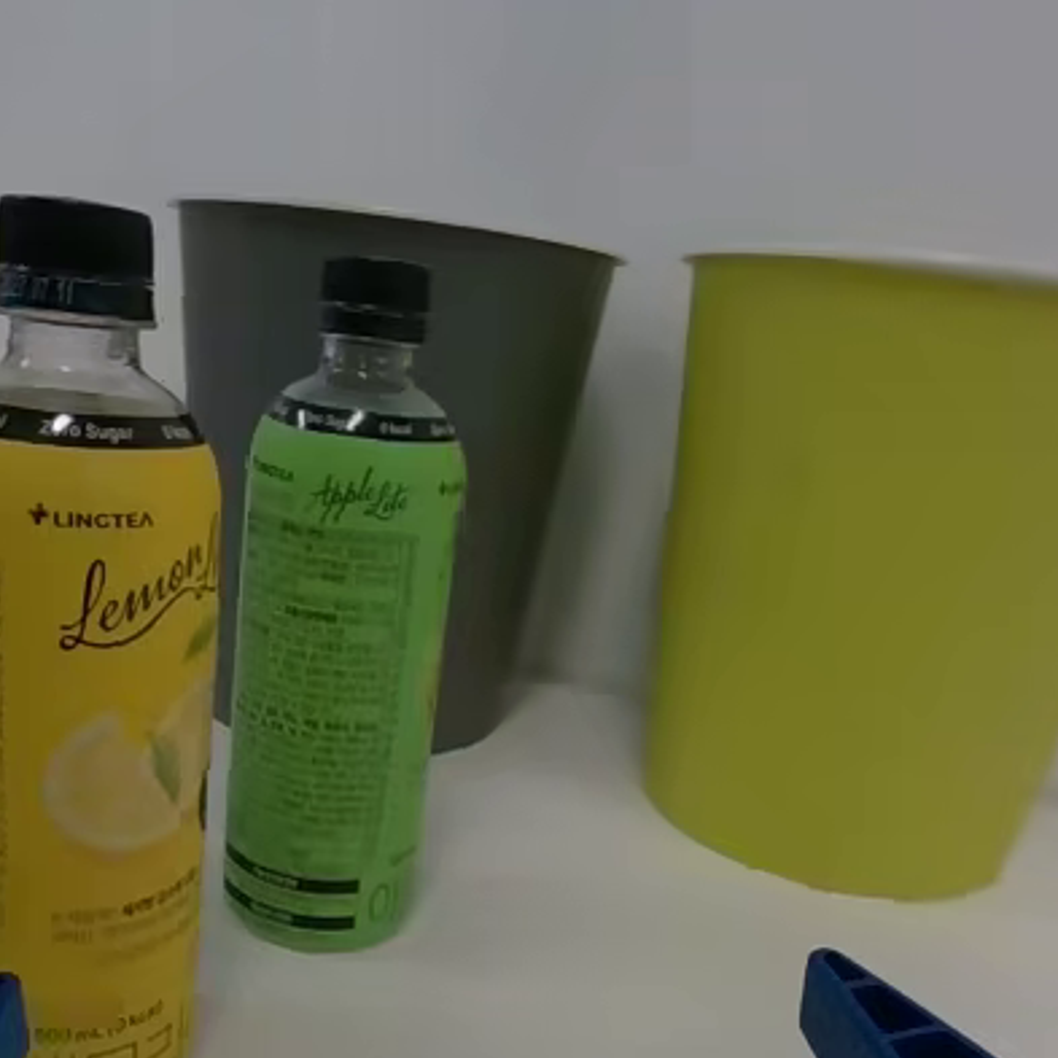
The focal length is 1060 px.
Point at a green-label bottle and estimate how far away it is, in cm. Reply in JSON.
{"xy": [337, 617], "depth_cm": 29.5}
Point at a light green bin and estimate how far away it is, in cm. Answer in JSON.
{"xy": [865, 590], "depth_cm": 36.9}
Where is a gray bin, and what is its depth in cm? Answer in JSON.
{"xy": [485, 472], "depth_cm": 44.2}
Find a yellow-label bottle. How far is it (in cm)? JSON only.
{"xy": [68, 685], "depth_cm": 21.1}
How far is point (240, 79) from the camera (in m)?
0.574
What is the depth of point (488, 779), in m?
0.480
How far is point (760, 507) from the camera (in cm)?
38.3
